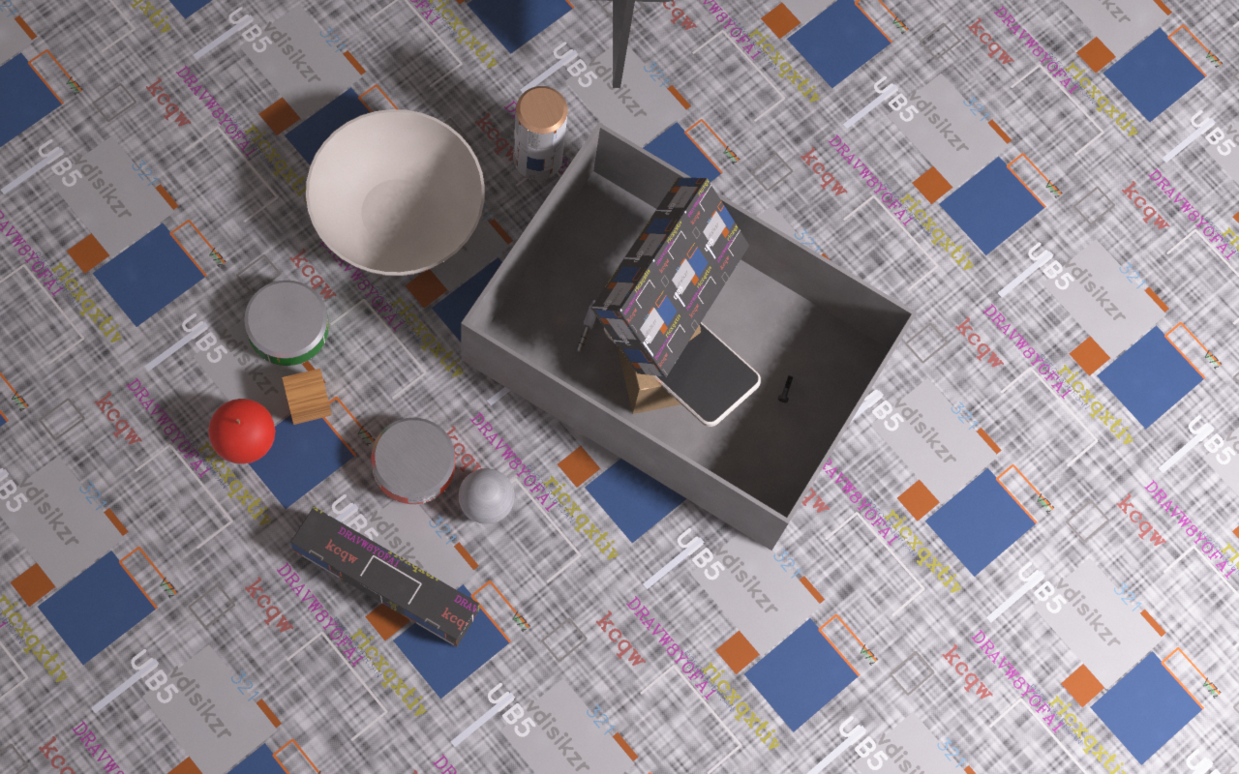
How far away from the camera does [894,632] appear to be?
224.4 centimetres

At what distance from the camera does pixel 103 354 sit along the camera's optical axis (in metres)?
2.27

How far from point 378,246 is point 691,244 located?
0.36 meters

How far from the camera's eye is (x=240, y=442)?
7.206ft

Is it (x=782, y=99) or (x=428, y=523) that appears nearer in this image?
(x=428, y=523)

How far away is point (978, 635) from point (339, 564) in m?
0.65

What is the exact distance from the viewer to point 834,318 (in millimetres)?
2336

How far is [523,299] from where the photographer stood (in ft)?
7.61

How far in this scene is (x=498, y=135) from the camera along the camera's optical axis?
2374mm

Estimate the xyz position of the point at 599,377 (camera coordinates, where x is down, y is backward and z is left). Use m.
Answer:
(-0.010, -2.299, 0.021)

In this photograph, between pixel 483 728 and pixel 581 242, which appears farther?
pixel 581 242

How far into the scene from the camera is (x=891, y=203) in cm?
238.3

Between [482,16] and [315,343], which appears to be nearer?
[315,343]

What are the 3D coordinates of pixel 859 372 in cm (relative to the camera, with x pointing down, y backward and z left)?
(-1.5, -232.0, -25.3)

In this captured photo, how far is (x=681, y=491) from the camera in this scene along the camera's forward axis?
2.26 meters

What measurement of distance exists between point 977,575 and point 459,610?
0.54 m

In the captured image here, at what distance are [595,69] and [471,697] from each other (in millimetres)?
702
